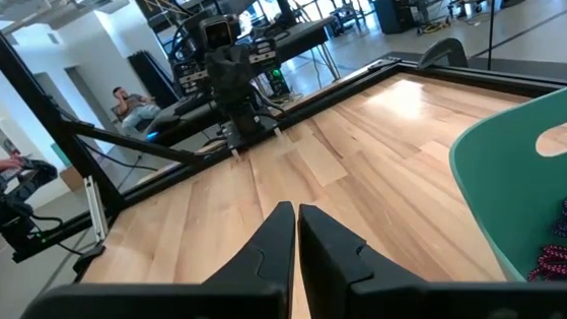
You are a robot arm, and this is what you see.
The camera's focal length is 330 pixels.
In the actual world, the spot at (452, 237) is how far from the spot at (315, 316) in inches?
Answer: About 10.6 inches.
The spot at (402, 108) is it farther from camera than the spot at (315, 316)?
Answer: Yes.
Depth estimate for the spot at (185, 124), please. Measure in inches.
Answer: About 41.9 inches.
